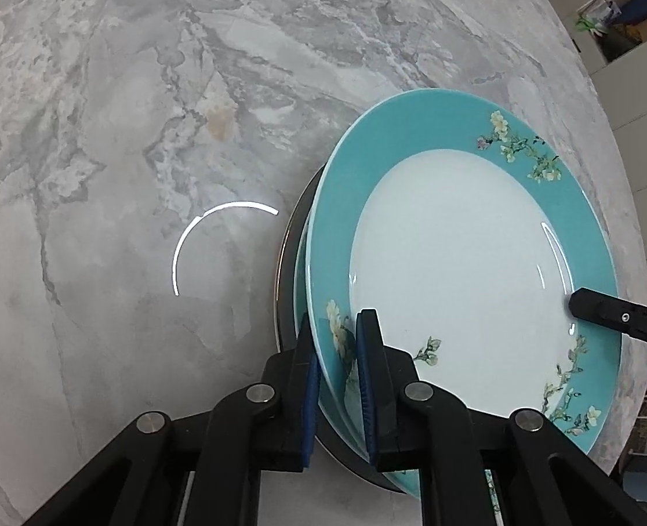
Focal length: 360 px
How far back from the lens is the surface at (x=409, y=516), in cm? Around 15.9 cm.
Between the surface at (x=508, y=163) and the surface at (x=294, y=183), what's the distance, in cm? Around 12.9 cm.
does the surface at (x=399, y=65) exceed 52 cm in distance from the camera Nope.
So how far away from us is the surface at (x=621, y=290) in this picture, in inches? Around 11.2 in.
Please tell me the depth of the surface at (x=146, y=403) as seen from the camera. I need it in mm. Around 127 mm.
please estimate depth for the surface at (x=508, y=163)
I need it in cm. Around 19.2 cm.
